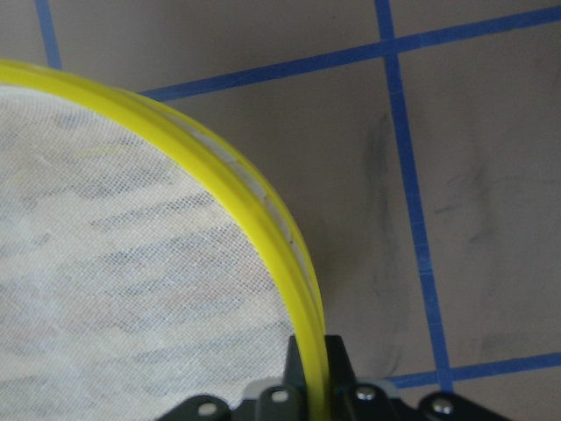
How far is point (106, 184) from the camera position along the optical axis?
0.154 metres

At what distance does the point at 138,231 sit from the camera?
15.7 centimetres

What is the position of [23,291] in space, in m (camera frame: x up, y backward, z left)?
(-0.034, -0.164, 0.107)

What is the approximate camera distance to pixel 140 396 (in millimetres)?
167

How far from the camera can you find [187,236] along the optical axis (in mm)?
155

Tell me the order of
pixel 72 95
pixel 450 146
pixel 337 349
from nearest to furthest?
pixel 72 95 → pixel 337 349 → pixel 450 146

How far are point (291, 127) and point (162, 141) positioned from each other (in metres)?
0.184

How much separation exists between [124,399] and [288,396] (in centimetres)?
9.3

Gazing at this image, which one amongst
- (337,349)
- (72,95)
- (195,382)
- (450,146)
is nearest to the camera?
(72,95)

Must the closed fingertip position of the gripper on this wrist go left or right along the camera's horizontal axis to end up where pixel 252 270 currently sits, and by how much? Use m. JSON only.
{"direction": "left", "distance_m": 0.024}

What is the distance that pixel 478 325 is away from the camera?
0.955 ft

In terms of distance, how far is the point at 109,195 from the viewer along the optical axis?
0.155 metres

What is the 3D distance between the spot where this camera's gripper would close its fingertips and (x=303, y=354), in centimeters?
4.2

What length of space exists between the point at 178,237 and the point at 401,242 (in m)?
0.184

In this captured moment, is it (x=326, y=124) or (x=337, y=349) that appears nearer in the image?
(x=337, y=349)

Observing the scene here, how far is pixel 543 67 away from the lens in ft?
0.904

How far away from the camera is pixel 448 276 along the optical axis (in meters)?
0.290

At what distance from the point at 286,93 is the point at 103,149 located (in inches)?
6.54

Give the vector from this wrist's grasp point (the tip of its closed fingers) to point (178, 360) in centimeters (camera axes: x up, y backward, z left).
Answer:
(-0.1, -0.3, 5.4)

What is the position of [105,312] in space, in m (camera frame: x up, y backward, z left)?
(-0.042, -0.163, 0.072)

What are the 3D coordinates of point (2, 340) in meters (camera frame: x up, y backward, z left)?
(-0.055, -0.167, 0.118)

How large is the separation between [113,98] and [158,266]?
69 mm

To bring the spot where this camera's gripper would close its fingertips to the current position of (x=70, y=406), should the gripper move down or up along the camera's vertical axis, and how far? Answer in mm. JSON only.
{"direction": "down", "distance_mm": 24}

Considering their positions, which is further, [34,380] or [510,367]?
[510,367]

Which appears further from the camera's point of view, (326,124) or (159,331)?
(326,124)

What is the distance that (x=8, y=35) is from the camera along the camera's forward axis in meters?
0.300
